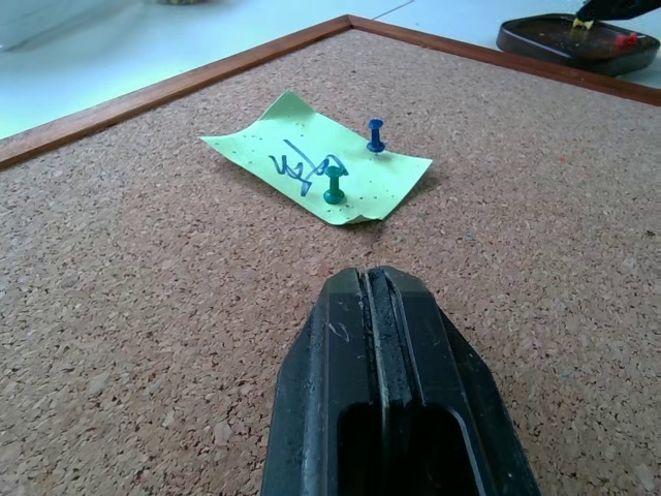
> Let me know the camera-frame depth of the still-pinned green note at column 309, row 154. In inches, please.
~6.6 in
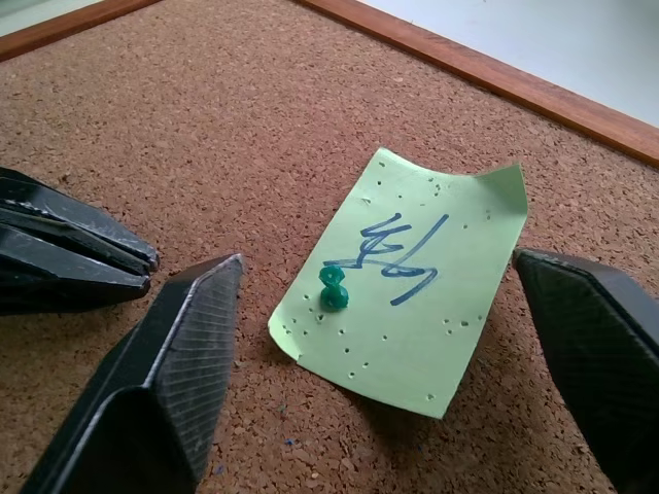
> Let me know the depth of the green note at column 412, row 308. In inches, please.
~4.2 in
